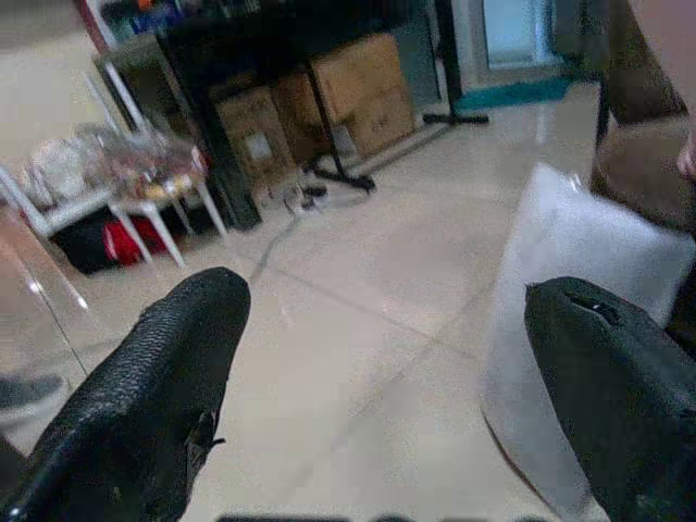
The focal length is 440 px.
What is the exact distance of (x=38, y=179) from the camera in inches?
61.91

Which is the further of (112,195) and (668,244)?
(112,195)

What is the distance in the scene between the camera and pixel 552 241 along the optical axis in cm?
52.8

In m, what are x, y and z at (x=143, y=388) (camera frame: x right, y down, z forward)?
(-0.030, 0.018, 0.062)

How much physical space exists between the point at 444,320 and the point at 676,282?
1.869 feet

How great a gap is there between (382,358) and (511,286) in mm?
405

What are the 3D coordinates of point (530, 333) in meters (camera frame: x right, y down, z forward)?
(0.042, 0.018, 0.108)

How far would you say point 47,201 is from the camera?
1593 millimetres

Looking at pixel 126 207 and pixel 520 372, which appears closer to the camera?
pixel 520 372

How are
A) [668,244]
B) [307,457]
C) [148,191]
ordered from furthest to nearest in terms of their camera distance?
1. [148,191]
2. [307,457]
3. [668,244]

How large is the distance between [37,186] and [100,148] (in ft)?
1.13

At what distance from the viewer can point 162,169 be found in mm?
1420

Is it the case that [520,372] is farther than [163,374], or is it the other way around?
[520,372]

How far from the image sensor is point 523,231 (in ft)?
1.92

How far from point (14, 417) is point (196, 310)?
4.330ft

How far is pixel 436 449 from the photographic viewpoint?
73.7cm

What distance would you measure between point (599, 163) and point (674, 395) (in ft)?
2.19

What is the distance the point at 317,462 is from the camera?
0.77m

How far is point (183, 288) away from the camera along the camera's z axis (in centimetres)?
8.4

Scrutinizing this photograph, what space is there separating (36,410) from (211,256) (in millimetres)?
667

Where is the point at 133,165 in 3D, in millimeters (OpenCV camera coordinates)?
(-700, -296, 1389)

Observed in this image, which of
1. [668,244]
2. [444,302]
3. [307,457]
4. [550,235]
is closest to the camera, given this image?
[668,244]

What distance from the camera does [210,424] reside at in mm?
77
